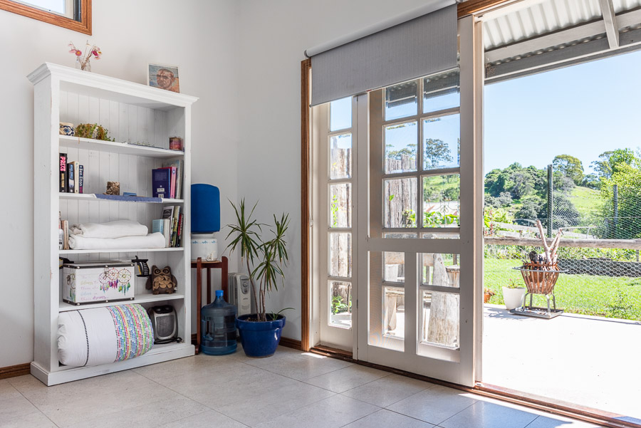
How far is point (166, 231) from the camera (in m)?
3.42
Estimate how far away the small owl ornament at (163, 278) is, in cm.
352.0
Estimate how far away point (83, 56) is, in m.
3.15
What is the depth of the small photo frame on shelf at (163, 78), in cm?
348.2
